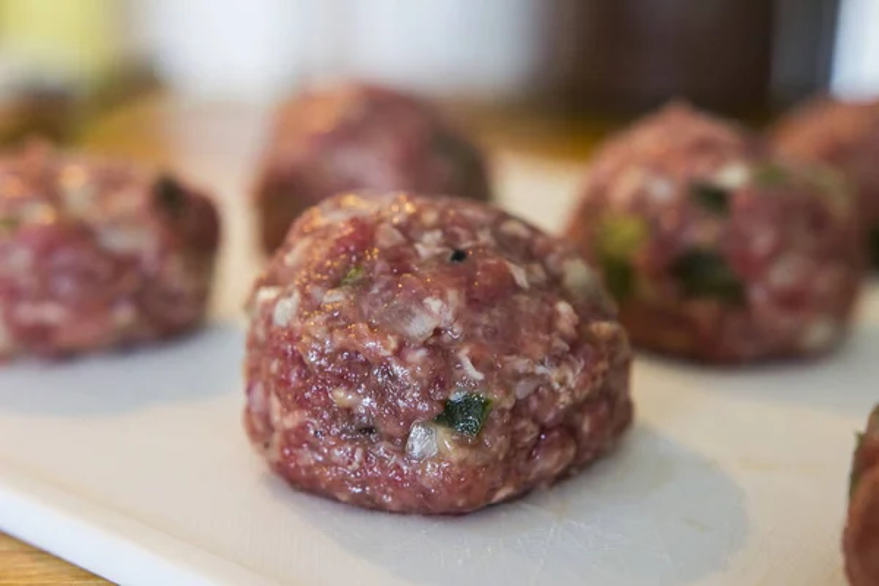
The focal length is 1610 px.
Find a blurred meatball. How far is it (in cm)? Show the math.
Pixel: (720, 242)
Endpoints: (591, 172), (851, 309)
Span in pixels = √((851 - 591)² + (309 - 172)²) = 294 px
Physical span ≈ 4.5 cm
Depth = focal length × physical span / span in pixels = 1610 × 4.5 / 294 = 24.6 cm
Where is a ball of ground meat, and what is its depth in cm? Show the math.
Pixel: (429, 355)
Endpoints: (248, 337), (626, 375)
Span in pixels = √((626 - 248)² + (375 - 337)²) = 380 px
Physical span ≈ 4.6 cm
Depth = focal length × physical span / span in pixels = 1610 × 4.6 / 380 = 19.5 cm
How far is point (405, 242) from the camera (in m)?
0.201
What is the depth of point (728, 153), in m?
0.248
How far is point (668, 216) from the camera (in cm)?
24.3
